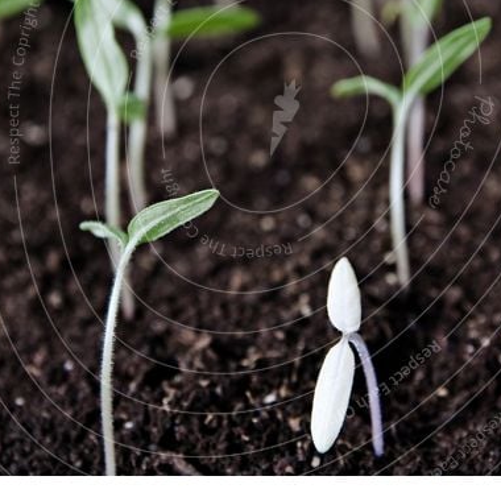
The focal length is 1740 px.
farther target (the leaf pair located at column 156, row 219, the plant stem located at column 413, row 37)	The plant stem.
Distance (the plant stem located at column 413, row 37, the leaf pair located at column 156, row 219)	9.3 cm.
